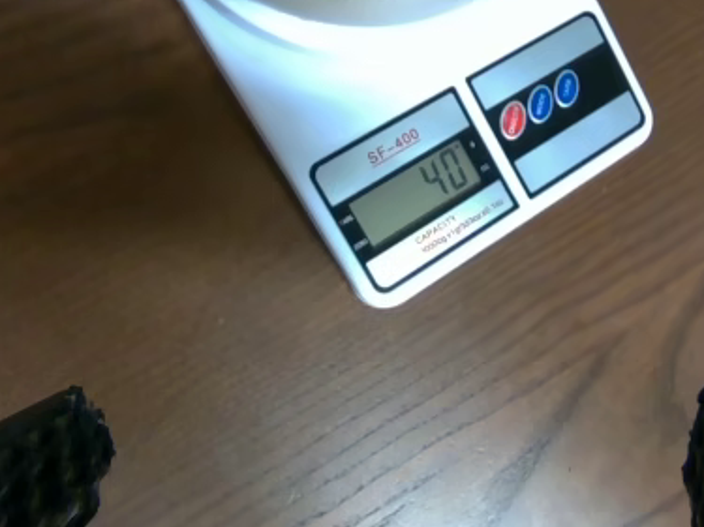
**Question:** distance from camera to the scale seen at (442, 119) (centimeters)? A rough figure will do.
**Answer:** approximately 24 cm

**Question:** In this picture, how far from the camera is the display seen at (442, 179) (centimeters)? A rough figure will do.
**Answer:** approximately 24 cm

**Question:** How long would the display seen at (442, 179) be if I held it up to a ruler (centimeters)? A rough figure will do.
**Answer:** approximately 5 cm

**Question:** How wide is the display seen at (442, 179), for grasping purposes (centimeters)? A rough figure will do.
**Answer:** approximately 2 cm

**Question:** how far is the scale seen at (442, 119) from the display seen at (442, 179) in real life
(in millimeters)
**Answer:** approximately 23 mm

